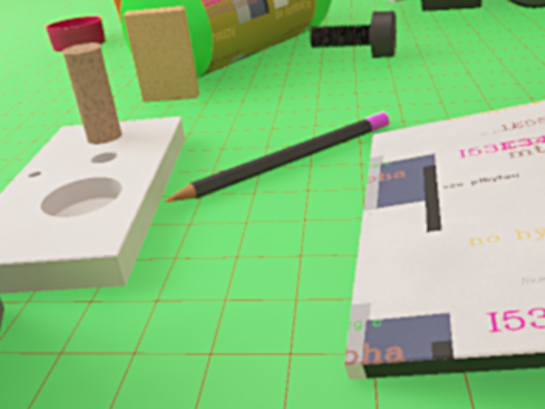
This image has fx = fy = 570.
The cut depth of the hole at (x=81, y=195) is 0.4 in.
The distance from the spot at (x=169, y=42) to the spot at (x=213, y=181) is 5.1 in.
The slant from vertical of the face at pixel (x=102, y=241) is 90 deg.
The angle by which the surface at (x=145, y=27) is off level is 90 deg.
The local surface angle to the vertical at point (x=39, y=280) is 0 deg.
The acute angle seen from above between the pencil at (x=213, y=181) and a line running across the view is 32 deg.
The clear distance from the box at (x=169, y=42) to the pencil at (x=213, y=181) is 4.2 in.
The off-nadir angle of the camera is 59 deg.
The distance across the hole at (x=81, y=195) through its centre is 1.2 in.
